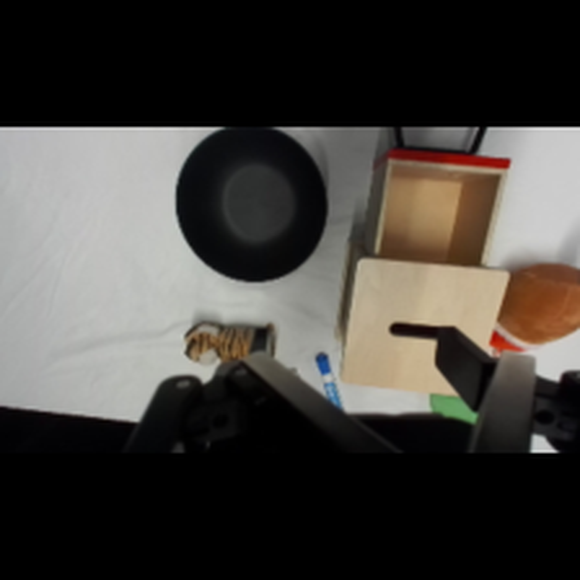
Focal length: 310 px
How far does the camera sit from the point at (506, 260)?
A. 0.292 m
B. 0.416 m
B. 0.416 m
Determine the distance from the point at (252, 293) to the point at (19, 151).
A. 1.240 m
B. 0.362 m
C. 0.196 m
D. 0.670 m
B. 0.362 m
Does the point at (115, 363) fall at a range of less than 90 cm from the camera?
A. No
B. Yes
B. Yes
